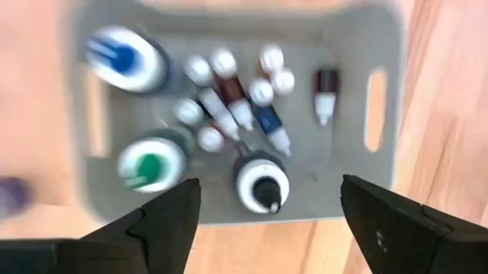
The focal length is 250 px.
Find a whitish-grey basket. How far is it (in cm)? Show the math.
Position in the image: (347, 155)
Opposite edges: (73, 112), (400, 112)
Span in the image = 400 − 73 = 327 px
True span ≈ 29.4 cm
Depth = focal length × true span ÷ span in the image = 250 × 29.4 ÷ 327 = 22.5 cm
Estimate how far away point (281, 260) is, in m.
0.25
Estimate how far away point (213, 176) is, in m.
0.23
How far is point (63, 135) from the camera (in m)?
0.21
